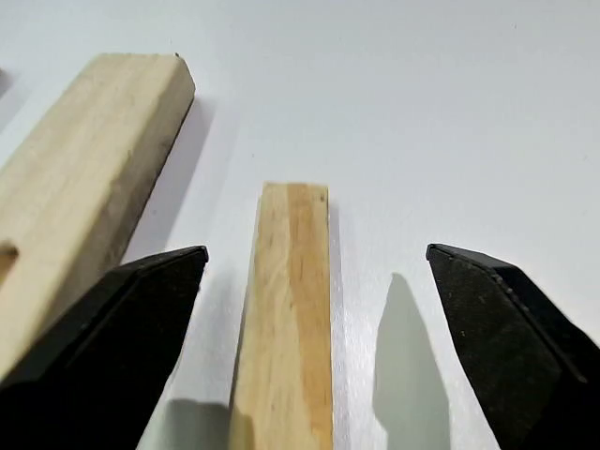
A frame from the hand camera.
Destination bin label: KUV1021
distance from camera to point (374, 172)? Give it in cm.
Roughly 15.0 centimeters.
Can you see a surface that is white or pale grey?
Yes, the surface under the wooden pieces is white or pale grey.
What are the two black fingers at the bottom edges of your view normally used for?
Gripping and holding objects.
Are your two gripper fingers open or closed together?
They are open, with a gap between them.
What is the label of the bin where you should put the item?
The bin label is KUV1021.
